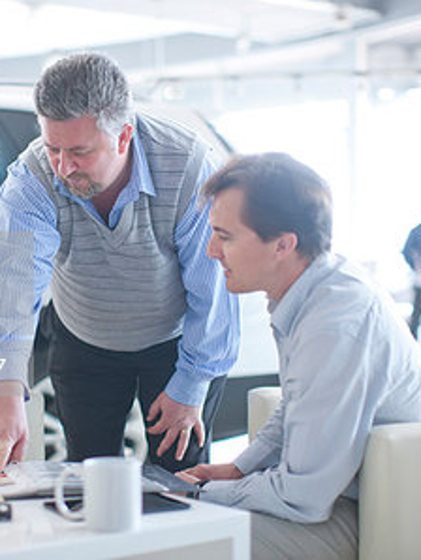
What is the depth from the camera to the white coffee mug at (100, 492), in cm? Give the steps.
Edges: (53, 494), (142, 494)
Actual size parallel to the image plane ≈ 12.6 cm
Size in pixels = 142 - 53 = 89 px
Focal length ≈ 970 px
Distance from the camera = focal length · actual size / size in pixels = 970 · 12.6 / 89 = 137.3 cm
